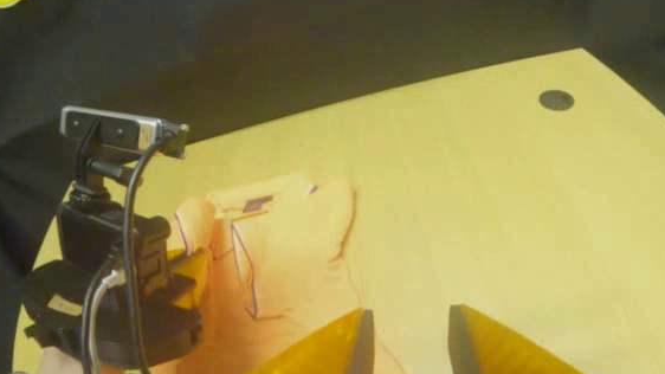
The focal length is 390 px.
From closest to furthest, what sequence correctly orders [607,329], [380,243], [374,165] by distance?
[607,329] < [380,243] < [374,165]

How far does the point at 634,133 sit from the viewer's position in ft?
1.200

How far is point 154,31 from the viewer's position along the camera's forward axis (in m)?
0.480

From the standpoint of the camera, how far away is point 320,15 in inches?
18.98

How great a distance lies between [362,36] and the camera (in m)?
0.514

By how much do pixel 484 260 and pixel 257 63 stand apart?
443 millimetres

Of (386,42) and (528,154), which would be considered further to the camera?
(386,42)

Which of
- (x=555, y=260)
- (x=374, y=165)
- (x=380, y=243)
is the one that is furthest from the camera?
(x=374, y=165)

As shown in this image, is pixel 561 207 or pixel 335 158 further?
pixel 335 158

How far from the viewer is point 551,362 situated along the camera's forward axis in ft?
0.306

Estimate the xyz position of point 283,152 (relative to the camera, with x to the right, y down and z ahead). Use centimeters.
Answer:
(-7.6, -5.9, 57.1)

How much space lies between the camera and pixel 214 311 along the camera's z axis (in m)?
0.379

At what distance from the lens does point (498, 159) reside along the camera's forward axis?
42.8 centimetres

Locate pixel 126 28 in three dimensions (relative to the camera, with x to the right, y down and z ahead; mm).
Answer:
(-330, -256, 472)

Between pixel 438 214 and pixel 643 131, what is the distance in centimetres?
30.2

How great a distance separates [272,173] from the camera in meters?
0.542

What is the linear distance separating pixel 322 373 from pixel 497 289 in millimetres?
249

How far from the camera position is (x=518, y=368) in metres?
0.095

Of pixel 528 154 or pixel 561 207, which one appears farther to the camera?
pixel 528 154

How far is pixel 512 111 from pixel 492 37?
0.155 metres

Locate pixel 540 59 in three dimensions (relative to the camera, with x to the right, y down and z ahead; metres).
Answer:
(0.345, -0.243, 0.535)

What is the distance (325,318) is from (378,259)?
0.285 feet

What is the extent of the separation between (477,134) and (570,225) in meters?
0.199
